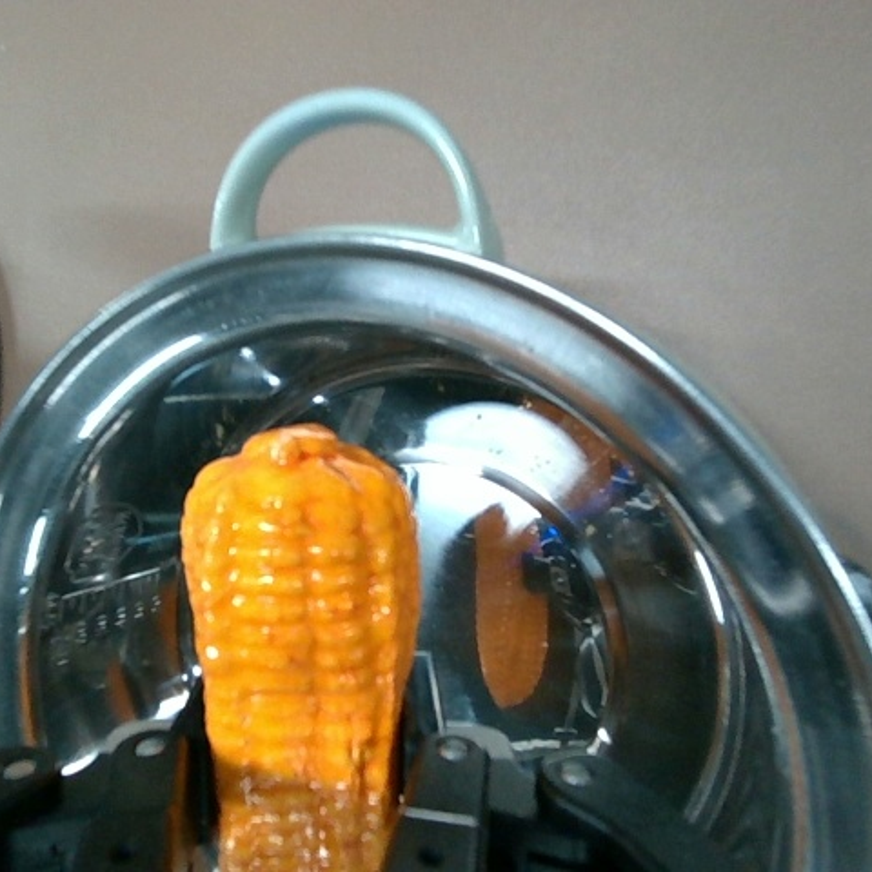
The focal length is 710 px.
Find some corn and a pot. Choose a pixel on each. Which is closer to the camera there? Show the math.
Corn: pixel (300, 558), depth ≈ 11.6 cm
Pot: pixel (640, 662), depth ≈ 23.1 cm
Depths: 11.6 < 23.1
Answer: corn
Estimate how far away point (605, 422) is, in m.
0.14
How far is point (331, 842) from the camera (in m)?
0.12
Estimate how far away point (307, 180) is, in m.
0.31
